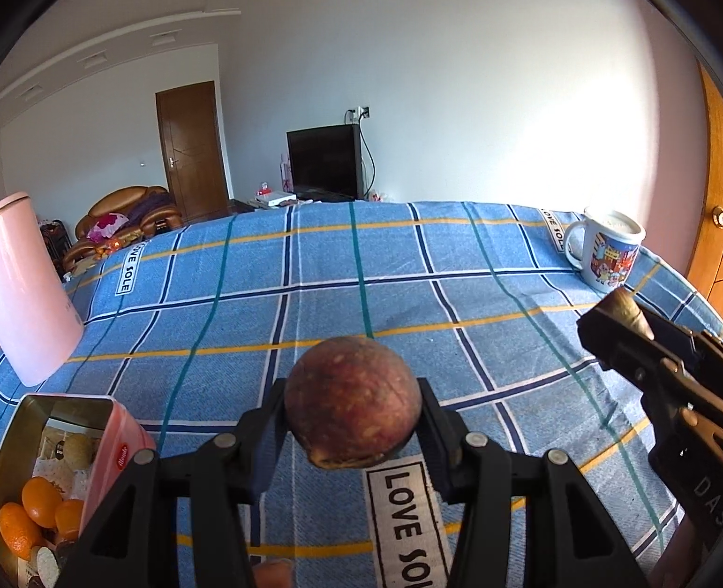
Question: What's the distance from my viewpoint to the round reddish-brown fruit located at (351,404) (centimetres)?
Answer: Roughly 7.9 cm from the viewpoint.

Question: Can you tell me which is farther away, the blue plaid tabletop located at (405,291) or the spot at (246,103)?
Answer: The spot at (246,103), I'd say.

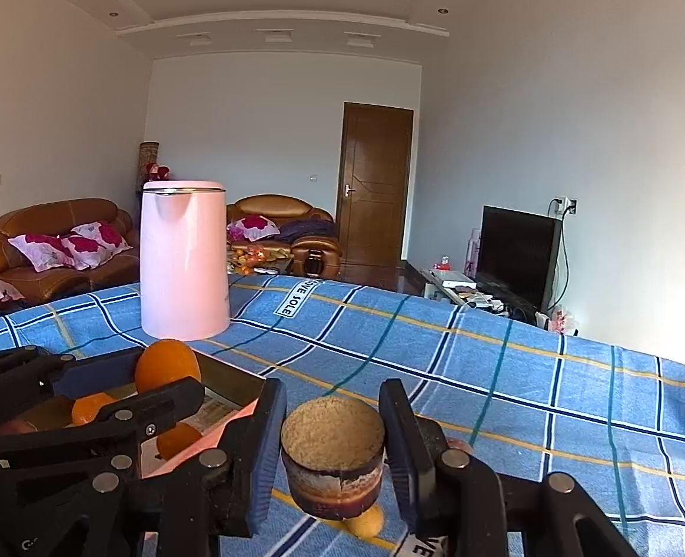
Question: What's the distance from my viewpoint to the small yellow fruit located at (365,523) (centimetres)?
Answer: Roughly 18.9 cm from the viewpoint.

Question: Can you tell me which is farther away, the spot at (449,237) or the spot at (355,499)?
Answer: The spot at (449,237), I'd say.

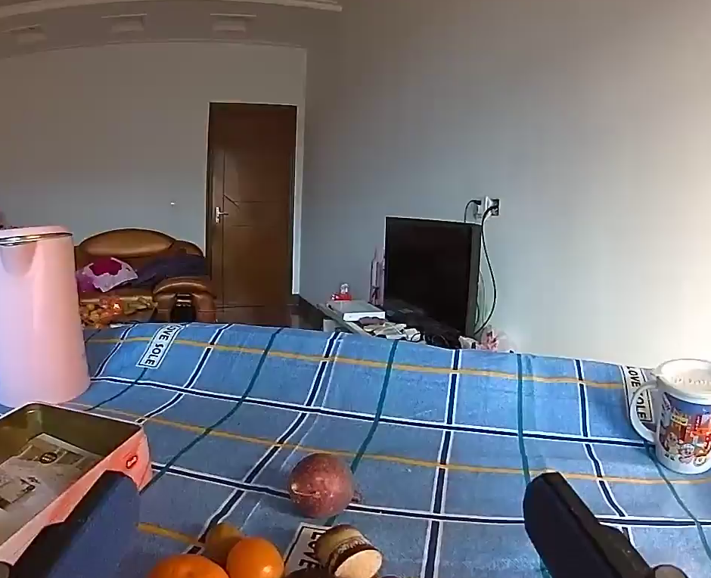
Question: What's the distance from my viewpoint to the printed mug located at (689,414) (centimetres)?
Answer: Roughly 35.1 cm from the viewpoint.

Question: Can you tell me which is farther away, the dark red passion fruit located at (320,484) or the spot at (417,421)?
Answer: The spot at (417,421), I'd say.

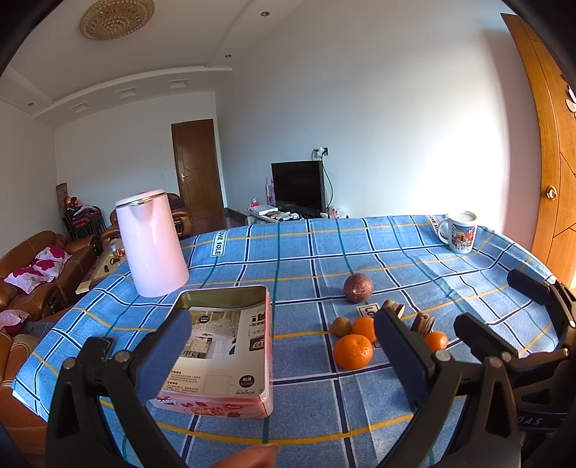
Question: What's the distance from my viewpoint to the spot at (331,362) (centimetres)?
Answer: Roughly 23.8 cm from the viewpoint.

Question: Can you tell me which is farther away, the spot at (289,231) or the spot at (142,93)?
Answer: The spot at (142,93), I'd say.

